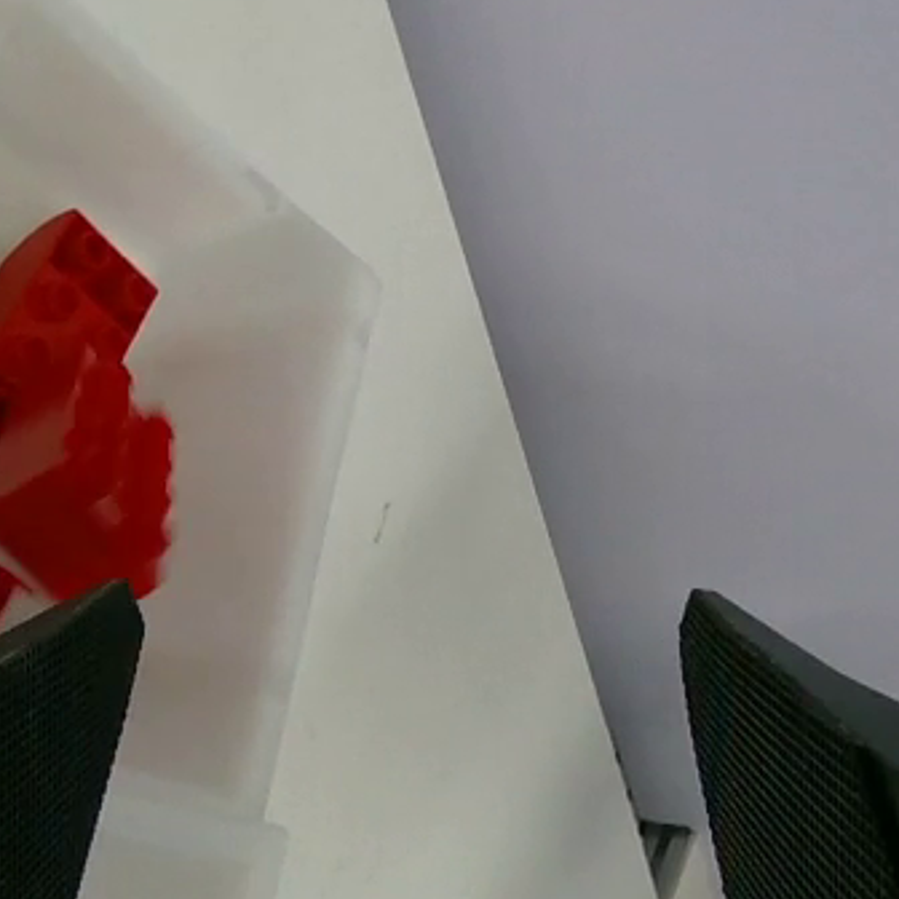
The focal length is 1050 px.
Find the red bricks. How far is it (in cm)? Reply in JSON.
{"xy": [70, 474], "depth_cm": 21.7}
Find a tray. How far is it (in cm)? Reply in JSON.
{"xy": [311, 341], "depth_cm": 26.3}
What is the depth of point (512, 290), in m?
0.49
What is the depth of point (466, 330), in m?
0.46
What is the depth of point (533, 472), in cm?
54.4
